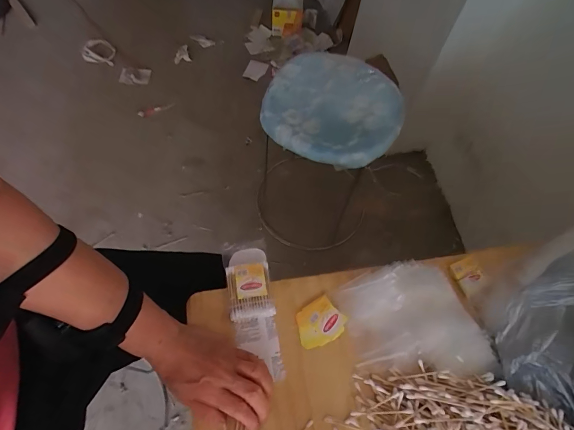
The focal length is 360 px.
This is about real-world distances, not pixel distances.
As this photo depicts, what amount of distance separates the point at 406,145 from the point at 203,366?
0.977 m

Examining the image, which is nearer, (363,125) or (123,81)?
(363,125)

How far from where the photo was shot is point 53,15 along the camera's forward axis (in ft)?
4.606

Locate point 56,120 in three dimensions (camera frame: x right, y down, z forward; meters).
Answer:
(-0.765, -0.313, 1.192)

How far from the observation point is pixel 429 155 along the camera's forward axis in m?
1.150

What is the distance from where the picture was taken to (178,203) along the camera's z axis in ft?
3.556

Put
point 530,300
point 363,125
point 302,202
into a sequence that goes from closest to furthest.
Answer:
point 530,300 < point 363,125 < point 302,202

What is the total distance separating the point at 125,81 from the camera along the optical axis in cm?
129.0

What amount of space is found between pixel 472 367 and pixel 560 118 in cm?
84.6

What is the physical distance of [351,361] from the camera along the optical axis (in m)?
0.446

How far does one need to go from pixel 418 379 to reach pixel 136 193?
0.935 metres

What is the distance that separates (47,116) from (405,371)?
1.316 metres

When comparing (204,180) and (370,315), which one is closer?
(370,315)

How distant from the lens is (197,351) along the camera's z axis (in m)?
0.409

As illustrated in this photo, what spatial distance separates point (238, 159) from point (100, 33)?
794 mm

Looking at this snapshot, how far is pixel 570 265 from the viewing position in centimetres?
37.4

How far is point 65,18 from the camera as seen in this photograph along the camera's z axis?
1.401 m

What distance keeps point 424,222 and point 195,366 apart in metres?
0.868

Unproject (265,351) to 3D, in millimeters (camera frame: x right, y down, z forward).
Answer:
(-26, 171, 449)

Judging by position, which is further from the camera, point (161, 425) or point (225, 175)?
point (225, 175)

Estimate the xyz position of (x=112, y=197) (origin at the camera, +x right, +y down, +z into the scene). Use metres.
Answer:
(-0.517, -0.051, 1.067)

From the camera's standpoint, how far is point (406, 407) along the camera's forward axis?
1.350 ft

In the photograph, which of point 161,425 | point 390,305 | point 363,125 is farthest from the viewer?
point 161,425
